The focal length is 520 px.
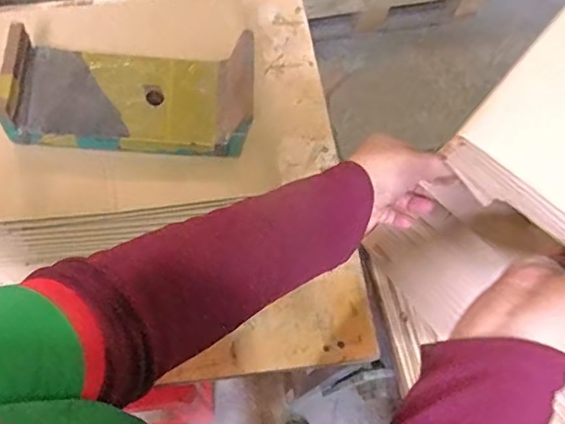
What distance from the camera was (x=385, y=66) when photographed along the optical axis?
184.6 cm

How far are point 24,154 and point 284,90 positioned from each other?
417mm

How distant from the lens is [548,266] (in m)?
0.350

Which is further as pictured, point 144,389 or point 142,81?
point 142,81

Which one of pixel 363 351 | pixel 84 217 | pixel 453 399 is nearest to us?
pixel 453 399

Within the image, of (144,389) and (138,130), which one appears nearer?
(144,389)

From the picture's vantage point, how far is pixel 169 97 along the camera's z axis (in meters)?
0.522

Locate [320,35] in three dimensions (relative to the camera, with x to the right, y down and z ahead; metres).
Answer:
(0.106, -0.546, 1.758)

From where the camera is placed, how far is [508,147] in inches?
13.39

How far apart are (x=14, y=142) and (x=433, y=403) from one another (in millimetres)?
429

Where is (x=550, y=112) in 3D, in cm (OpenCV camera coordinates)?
(15.3, -5.5, 33.6)

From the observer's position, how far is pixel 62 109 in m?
0.497

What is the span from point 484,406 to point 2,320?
0.919 ft

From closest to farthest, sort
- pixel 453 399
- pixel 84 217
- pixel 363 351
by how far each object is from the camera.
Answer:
1. pixel 453 399
2. pixel 84 217
3. pixel 363 351

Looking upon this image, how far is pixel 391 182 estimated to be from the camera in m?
0.436

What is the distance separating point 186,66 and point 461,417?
0.402 metres

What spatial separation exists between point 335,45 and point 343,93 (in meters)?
0.154

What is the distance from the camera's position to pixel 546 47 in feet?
1.068

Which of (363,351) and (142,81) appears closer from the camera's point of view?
(142,81)

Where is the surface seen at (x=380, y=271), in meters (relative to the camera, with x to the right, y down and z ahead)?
(0.125, 0.082, 0.714)

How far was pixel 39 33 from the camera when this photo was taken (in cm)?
54.4

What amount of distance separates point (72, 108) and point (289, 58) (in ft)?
1.356

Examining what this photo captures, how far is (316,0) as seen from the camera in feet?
5.710
